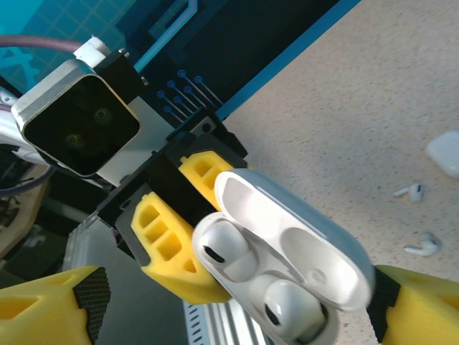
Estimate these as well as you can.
From the end effector fingertips to the case at (x=333, y=317) it is 3 centimetres.
